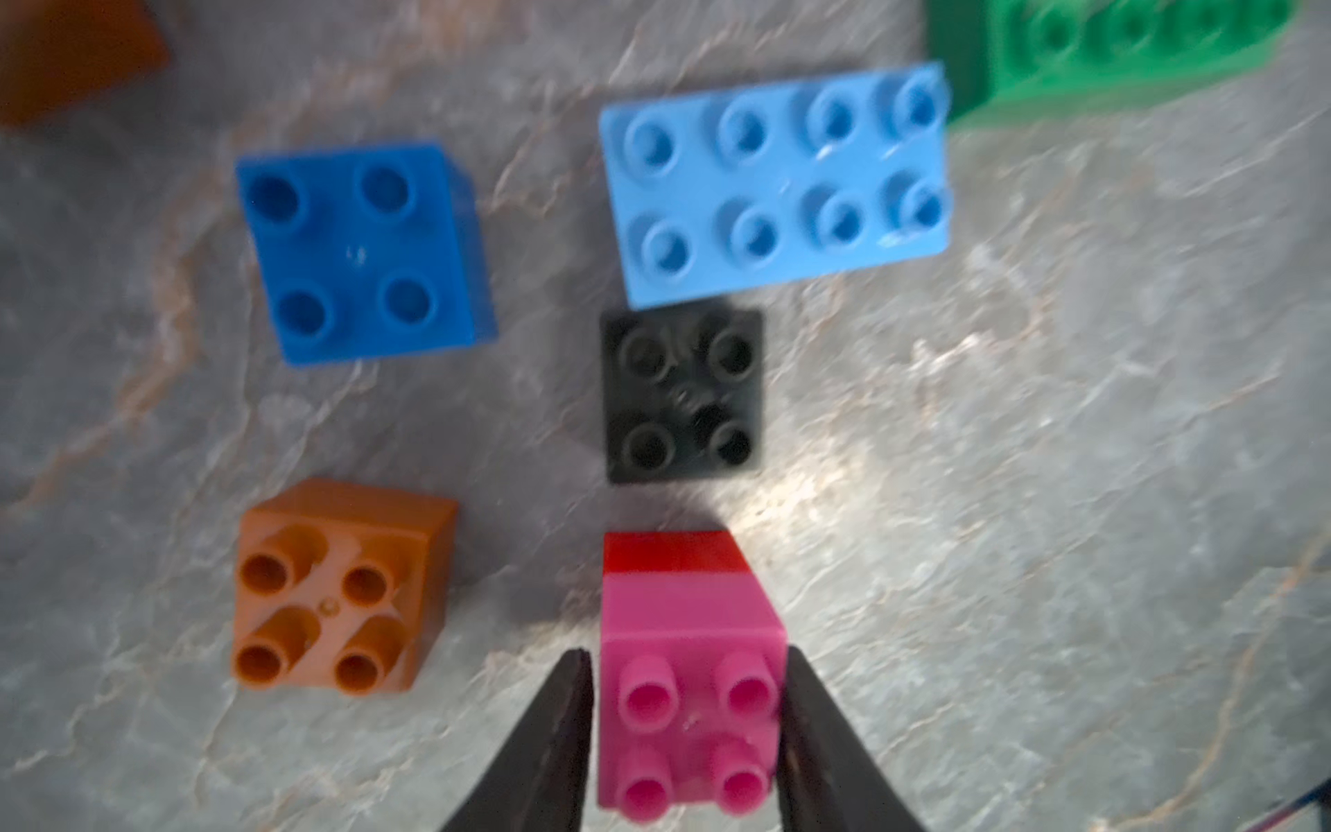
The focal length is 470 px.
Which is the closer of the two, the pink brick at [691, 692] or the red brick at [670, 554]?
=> The pink brick.
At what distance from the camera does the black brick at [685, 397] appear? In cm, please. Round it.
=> 9 centimeters.
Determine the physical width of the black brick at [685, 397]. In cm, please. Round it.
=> 3 centimeters.
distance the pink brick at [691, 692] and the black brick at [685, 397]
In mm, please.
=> 48 millimeters.
